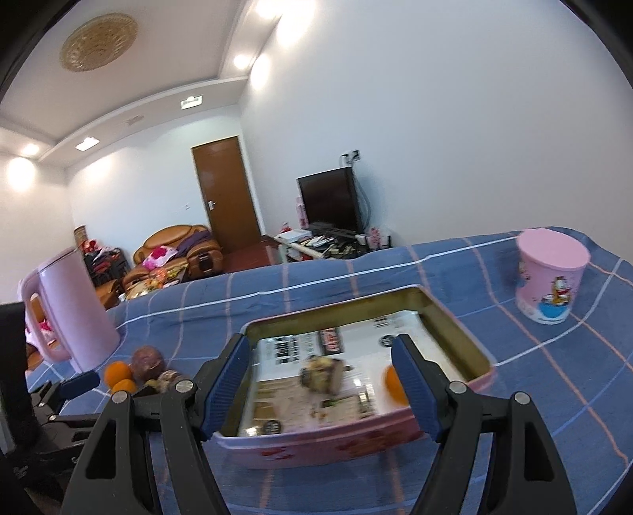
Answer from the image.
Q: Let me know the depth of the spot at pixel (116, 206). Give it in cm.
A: Estimated at 303 cm.
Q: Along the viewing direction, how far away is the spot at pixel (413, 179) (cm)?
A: Maybe 119 cm.
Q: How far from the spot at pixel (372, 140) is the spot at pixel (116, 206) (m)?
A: Around 4.26 m, point to point.
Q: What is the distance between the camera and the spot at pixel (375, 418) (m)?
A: 0.12 m.
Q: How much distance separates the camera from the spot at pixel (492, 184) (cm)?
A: Somewhere near 79 cm.
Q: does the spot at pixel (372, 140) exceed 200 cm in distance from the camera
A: No.
